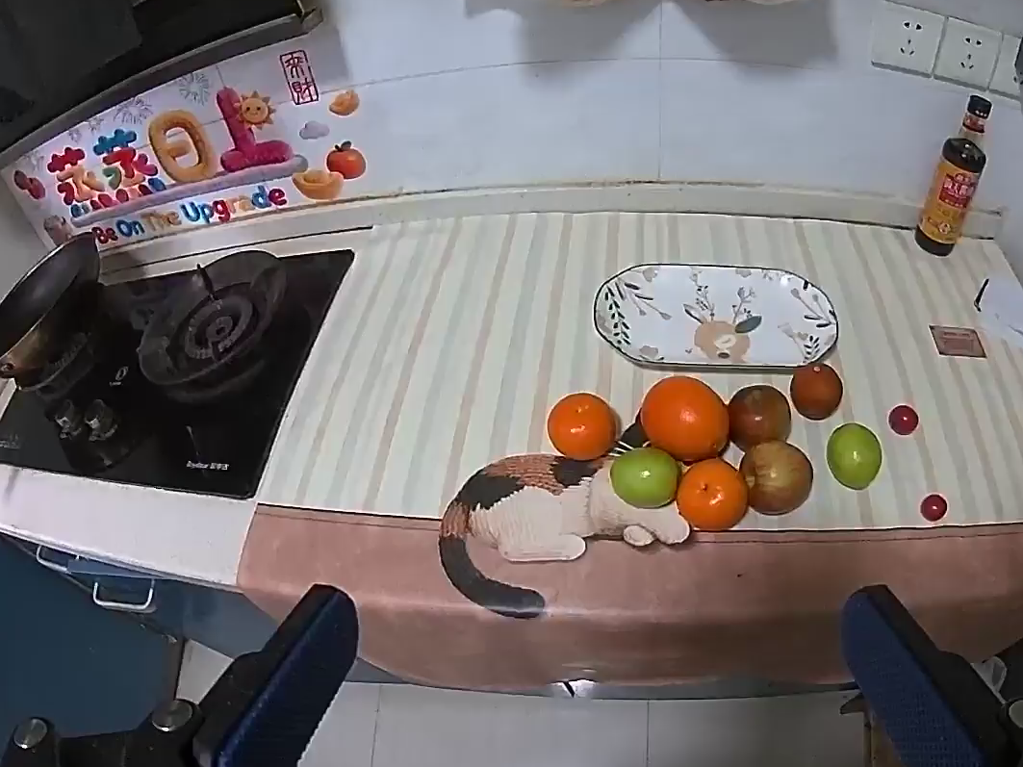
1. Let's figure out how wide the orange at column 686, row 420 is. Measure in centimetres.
My estimate is 8.6 centimetres.
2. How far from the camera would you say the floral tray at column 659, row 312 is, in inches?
It's 26.8 inches away.
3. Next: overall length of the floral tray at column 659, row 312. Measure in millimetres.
It's 284 millimetres long.
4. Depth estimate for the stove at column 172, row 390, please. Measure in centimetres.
Roughly 64.2 centimetres from the viewpoint.
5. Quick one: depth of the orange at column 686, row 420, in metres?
0.527 metres or so.
